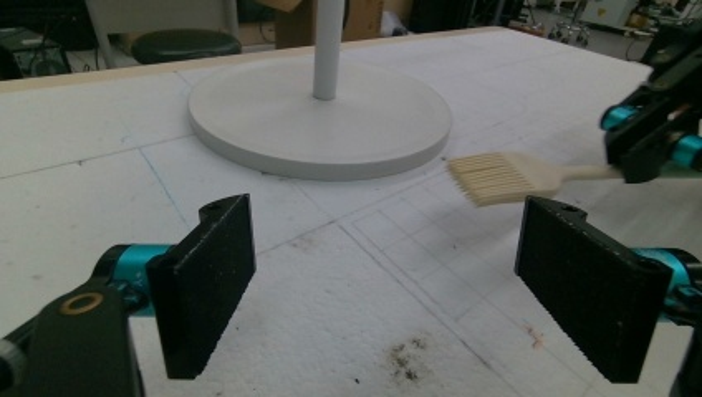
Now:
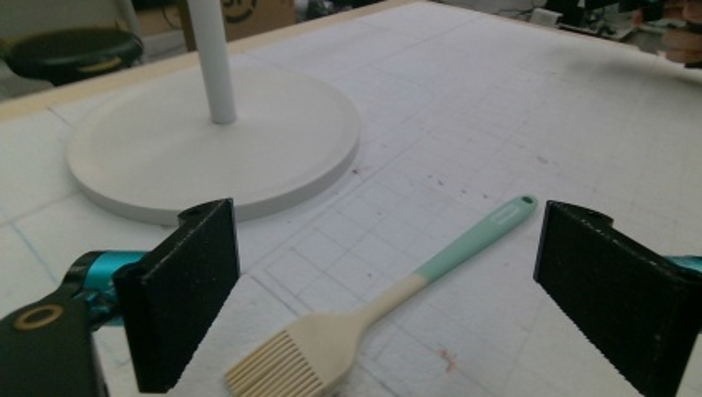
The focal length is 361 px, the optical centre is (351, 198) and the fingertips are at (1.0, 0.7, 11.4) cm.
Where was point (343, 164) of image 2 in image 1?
[433, 149]
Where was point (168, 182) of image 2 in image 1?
[271, 136]
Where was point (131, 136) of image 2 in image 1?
[243, 98]
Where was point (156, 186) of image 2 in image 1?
[261, 137]
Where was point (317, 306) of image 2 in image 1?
[400, 263]
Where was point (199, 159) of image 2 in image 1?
[300, 124]
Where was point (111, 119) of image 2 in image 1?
[227, 83]
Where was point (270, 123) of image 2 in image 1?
[366, 105]
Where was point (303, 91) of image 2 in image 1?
[398, 85]
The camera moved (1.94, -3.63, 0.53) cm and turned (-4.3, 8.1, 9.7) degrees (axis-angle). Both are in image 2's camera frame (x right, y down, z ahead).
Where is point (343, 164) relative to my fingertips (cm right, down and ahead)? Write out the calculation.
Match in image 1: (433, 149)
Lens distortion: small
Without the rotation = (433, 149) rotated by (4.3, -8.1, -9.7) degrees = (370, 114)
Shift in y = 114 − 164 = -50 px
Pixels from centre = 114 − 198 = -84 px
Depth = (focal length × move down − pixels from centre × move ahead) ÷ shift = (361 × (-3.63) − (-84) × 0.53) ÷ (-50) = (-1310.43 − (-44.52)) ÷ (-50) = -1265.91 ÷ (-50) = 25.3 cm
Right of the camera = (x − centre x) × depth ÷ focal length = (343 − 351) × 25.3 ÷ 361 = -0.6 cm
Down from the camera = (y − centre y) × depth ÷ focal length = (164 − 198) × 25.3 ÷ 361 = -2.4 cm
Offset = (right, down, depth) − fingertips = (-0.6, -2.4, 25.3) − (1.0, 0.7, 11.4) = (-1.6, -3.1, 13.9) cm
Would closing now pinch that exact spot? no
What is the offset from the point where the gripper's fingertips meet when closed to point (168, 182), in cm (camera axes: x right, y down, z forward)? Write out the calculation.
Match in image 1: (271, 136)
Lens distortion: small
Without the rotation = (271, 136) rotated by (4.3, -8.1, -9.7) degrees = (201, 124)
Shift in y = 124 − 182 = -58 px
Pixels from centre = 124 − 198 = -74 px
Depth = (focal length × move down − pixels from centre × move ahead) ÷ shift = (361 × (-3.63) − (-74) × 0.53) ÷ (-58) = (-1310.43 − (-39.22)) ÷ (-58) = -1271.21 ÷ (-58) = 21.9 cm
Right of the camera = (x − centre x) × depth ÷ focal length = (168 − 351) × 21.9 ÷ 361 = -11.1 cm
Down from the camera = (y − centre y) × depth ÷ focal length = (182 − 198) × 21.9 ÷ 361 = -1.0 cm
Offset = (right, down, depth) − fingertips = (-11.1, -1.0, 21.9) − (1.0, 0.7, 11.4) = (-12.1, -1.7, 10.5) cm
Would closing now pinch that exact spot? no
